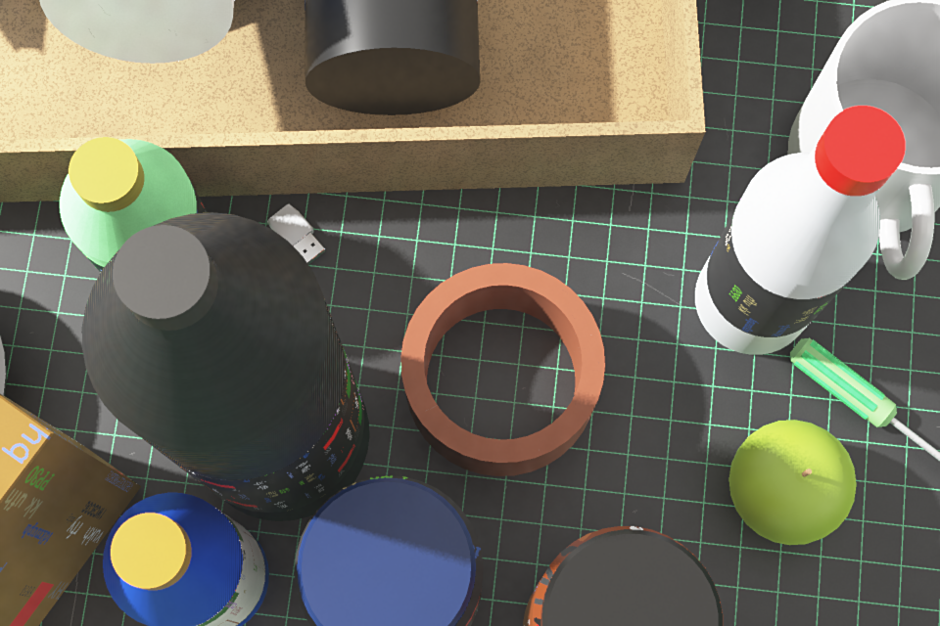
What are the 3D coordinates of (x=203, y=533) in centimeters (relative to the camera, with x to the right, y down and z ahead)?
(-11.2, 9.2, 63.8)

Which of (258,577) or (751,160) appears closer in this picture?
(258,577)

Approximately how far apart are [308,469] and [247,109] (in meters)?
0.25

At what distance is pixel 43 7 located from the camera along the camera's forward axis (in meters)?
0.70

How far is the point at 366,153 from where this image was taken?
0.74 metres

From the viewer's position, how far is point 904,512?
762mm

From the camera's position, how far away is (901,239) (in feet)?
2.61

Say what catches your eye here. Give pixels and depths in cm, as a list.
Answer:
- USB stick (297, 232): 79.0 cm

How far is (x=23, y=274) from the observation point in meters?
0.79

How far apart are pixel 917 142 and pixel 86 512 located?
1.519 ft

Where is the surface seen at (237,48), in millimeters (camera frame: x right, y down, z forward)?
(-125, -142, 819)

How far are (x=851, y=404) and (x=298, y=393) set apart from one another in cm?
34.0

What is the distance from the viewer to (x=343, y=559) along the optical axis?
645mm

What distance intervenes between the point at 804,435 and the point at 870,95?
0.20 meters

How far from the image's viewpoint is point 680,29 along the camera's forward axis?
2.492 ft

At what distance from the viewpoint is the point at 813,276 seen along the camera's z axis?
25.25 inches

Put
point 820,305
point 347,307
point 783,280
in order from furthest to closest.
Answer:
point 347,307 → point 820,305 → point 783,280

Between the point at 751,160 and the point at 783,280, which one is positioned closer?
the point at 783,280
